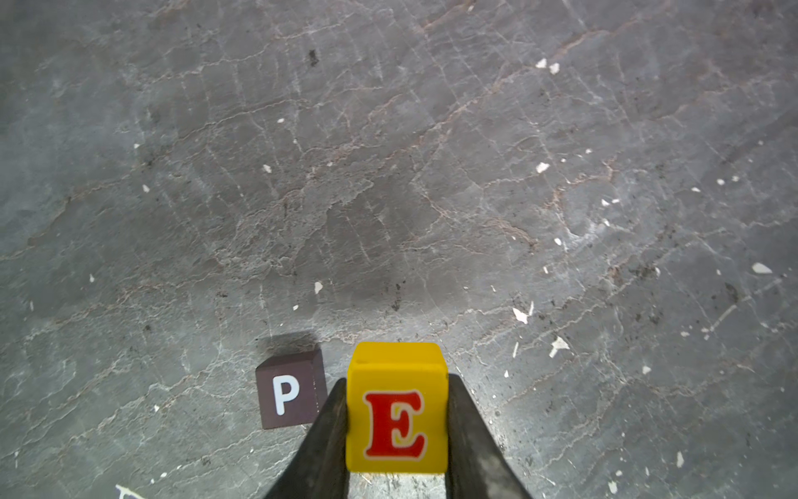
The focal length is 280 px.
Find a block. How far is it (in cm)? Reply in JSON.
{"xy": [397, 376], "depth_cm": 7.7}
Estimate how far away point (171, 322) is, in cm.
15.4
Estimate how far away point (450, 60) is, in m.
0.152
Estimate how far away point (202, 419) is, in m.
0.152
